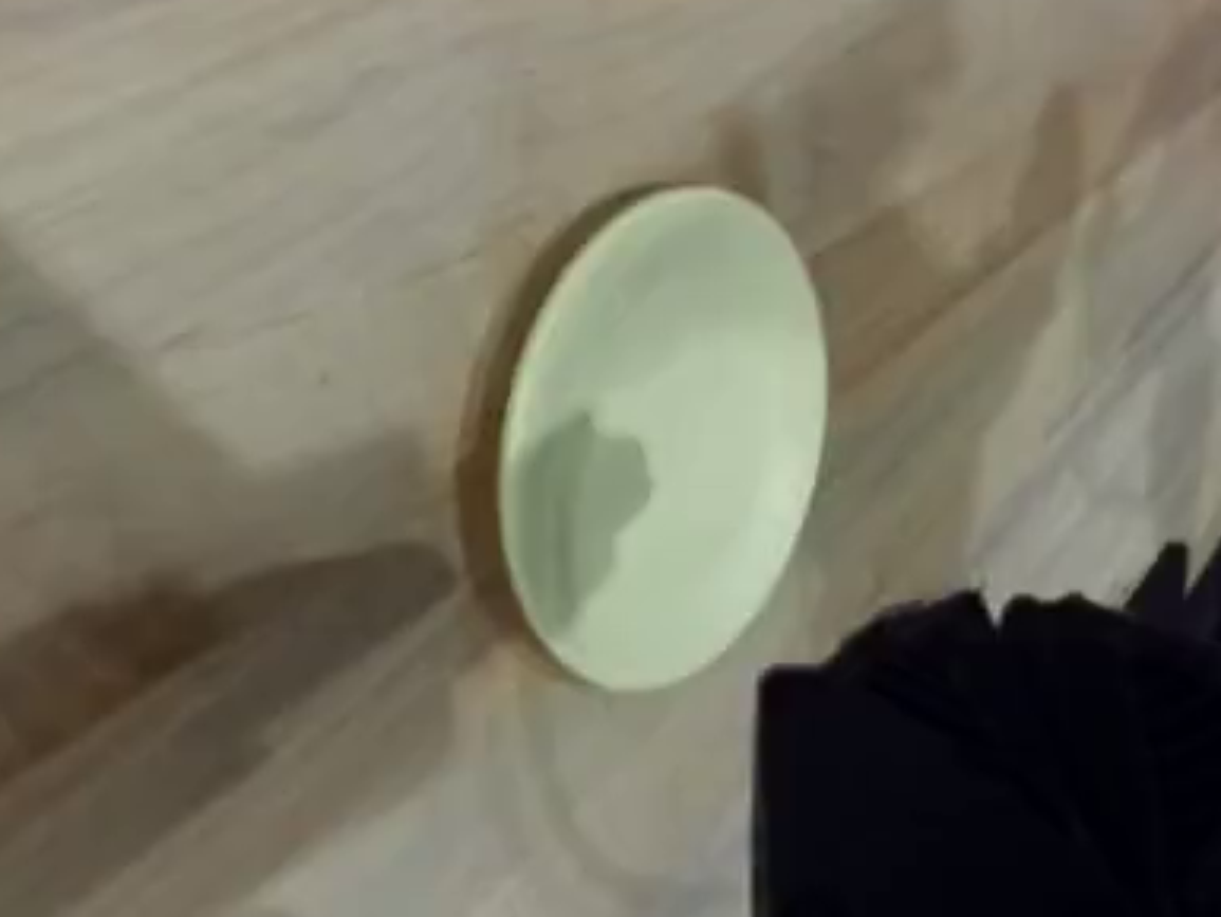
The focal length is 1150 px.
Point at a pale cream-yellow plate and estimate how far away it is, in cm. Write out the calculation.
Location: (670, 379)
Edge pixels: (617, 686), (709, 190)
Span in pixels = sqrt((709 - 617)^2 + (686 - 190)^2) = 504 px
Actual span ≈ 11.5 cm
Distance = focal length * actual span / span in pixels = 1150 * 11.5 / 504 = 26.2 cm
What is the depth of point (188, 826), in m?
0.192
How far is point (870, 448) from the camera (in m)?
0.355
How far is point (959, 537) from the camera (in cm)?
42.4
